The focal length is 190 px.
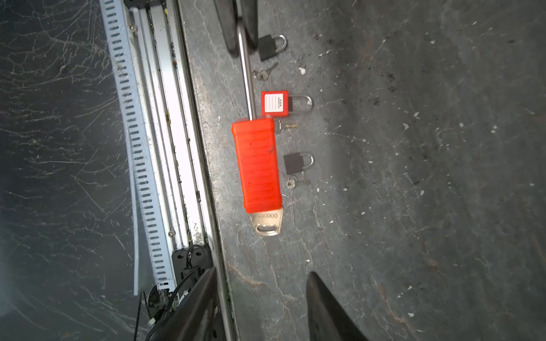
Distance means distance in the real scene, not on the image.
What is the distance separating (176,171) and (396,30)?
1.449ft

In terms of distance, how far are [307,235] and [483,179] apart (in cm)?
31.1

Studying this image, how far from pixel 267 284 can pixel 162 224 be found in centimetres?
22.1

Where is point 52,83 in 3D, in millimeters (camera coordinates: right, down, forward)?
(-383, -151, 352)

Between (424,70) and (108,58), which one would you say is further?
(108,58)

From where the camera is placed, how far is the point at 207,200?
35.4cm

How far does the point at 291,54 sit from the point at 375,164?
23.1 cm

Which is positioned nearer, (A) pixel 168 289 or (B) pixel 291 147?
(B) pixel 291 147

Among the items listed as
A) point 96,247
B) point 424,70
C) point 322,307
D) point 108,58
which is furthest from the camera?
point 96,247

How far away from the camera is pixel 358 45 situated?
0.33m

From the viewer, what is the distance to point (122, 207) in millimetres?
360

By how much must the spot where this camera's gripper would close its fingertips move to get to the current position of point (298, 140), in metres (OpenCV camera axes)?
(0.066, -0.100, 0.245)

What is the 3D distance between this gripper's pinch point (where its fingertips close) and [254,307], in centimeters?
32.9

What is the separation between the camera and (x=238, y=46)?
91 millimetres

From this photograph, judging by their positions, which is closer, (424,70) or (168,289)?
(424,70)

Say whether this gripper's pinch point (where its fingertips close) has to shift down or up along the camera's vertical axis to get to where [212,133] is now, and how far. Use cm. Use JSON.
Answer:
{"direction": "up", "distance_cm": 11.2}

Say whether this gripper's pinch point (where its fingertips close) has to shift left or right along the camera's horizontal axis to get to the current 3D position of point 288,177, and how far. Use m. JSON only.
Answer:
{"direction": "right", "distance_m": 0.049}

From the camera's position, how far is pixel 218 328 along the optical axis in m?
0.08

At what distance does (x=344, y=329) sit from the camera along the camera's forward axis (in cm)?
6.2

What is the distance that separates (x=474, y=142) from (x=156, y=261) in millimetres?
595

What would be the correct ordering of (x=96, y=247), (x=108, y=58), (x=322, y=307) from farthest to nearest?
(x=96, y=247) > (x=108, y=58) > (x=322, y=307)

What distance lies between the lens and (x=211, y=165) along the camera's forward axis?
0.35 m

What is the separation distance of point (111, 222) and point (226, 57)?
1.161 ft

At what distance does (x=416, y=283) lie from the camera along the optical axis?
0.34 meters

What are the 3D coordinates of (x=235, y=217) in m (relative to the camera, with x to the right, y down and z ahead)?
(-0.048, 0.081, 0.354)

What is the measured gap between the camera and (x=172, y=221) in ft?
1.18

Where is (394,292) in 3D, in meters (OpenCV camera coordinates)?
(0.241, 0.206, 0.348)
